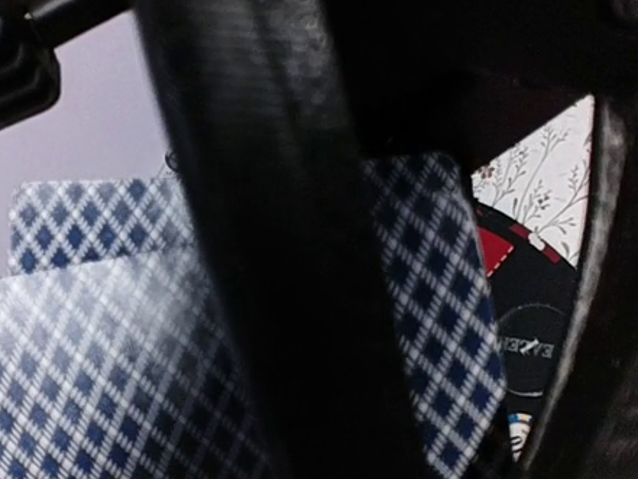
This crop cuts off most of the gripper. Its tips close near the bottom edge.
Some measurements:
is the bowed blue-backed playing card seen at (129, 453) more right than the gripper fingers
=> no
